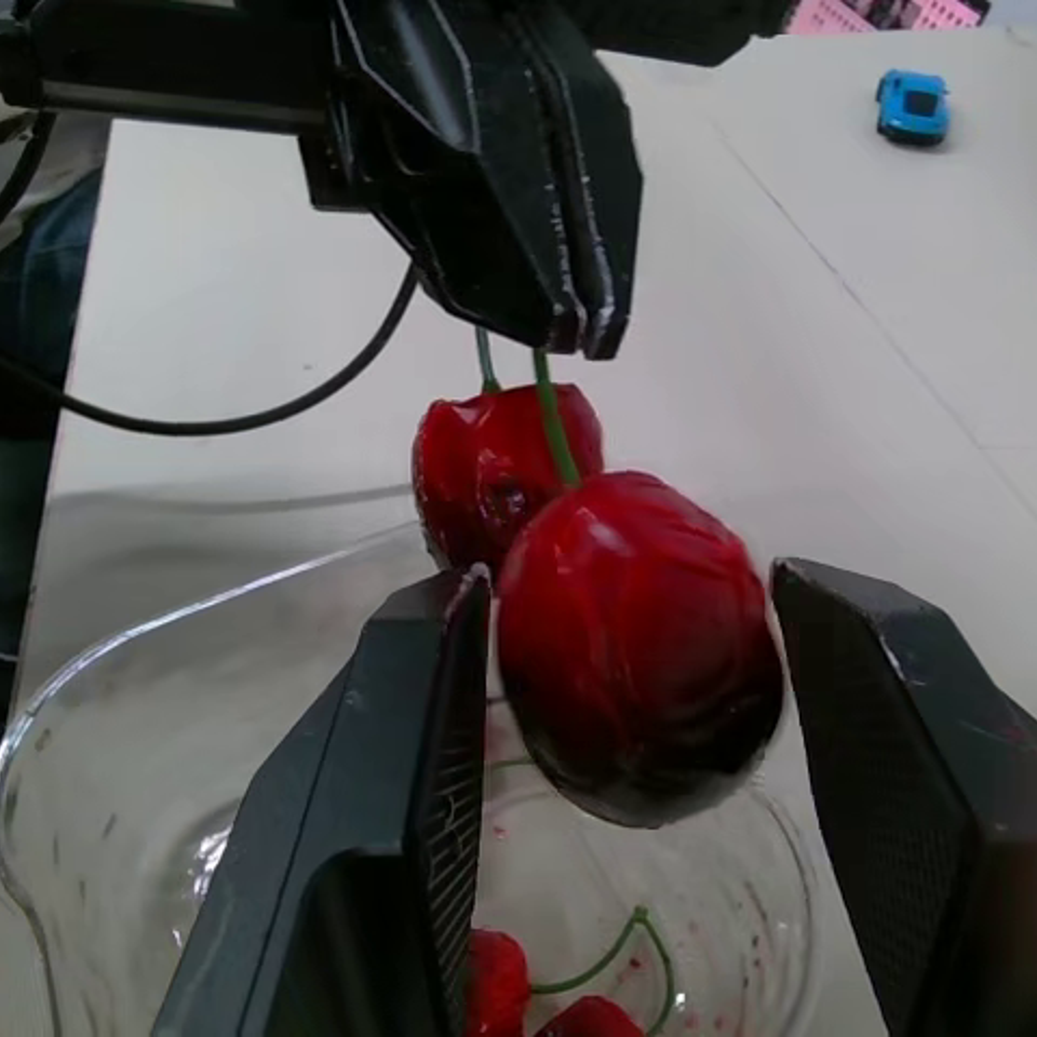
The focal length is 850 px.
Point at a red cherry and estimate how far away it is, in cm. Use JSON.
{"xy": [640, 668], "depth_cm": 7.5}
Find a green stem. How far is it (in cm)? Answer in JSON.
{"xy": [560, 448], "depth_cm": 10.7}
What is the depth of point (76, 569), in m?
0.306
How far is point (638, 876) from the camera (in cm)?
23.9
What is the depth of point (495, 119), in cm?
8.1
